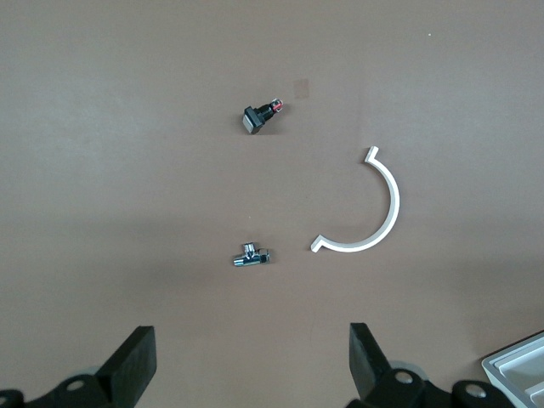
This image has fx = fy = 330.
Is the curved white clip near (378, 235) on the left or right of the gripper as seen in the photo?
Right, no doubt.
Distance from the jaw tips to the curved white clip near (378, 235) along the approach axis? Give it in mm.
370 millimeters from the fingertips.
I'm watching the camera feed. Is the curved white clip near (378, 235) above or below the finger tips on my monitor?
The curved white clip near (378, 235) appears above the finger tips in the camera image.
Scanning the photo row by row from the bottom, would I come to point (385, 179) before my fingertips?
No.
